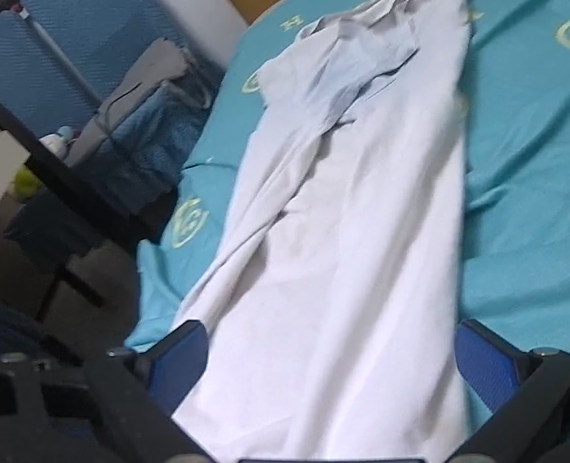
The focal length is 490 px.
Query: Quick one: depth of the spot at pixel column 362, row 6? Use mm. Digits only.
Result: 706
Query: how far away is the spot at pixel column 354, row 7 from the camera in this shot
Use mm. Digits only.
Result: 718
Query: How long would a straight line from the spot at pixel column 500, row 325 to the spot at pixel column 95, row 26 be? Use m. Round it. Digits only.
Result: 1.43
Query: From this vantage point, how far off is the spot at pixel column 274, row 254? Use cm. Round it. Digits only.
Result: 43
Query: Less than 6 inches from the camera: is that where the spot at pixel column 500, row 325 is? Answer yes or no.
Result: No.
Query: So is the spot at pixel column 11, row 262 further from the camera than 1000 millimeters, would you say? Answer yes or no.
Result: Yes.
